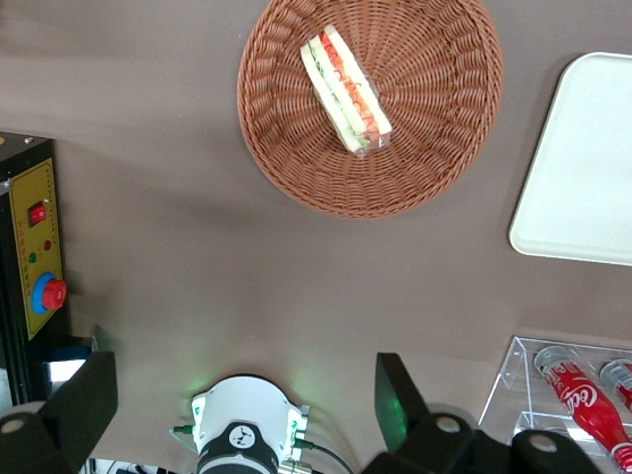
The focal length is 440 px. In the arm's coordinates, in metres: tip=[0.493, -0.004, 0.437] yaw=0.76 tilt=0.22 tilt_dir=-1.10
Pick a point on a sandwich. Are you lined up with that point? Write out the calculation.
Sandwich: pixel (343, 87)
Spot straight below the gripper: (292, 135)
Gap right in the image ≈ 0.056 m
Gap up in the image ≈ 0.066 m
Image right, in the arm's axes = (cos(yaw), sin(yaw)) = (cos(0.76), sin(0.76)) = (0.725, 0.689)
Image up, in the arm's axes = (-sin(yaw), cos(yaw)) = (-0.689, 0.725)
Move = gap right × image right + gap up × image up = 0.056 × (0.725, 0.689) + 0.066 × (-0.689, 0.725) = (-0.005, 0.086) m
New position = tip + move = (0.493, -0.004) + (-0.005, 0.086) = (0.488, 0.082) m
Distance to move = √((-0.005)² + 0.086²) = 0.086 m
Lined up (within 0.02 m)? 0.086 ≥ 0.02, so no
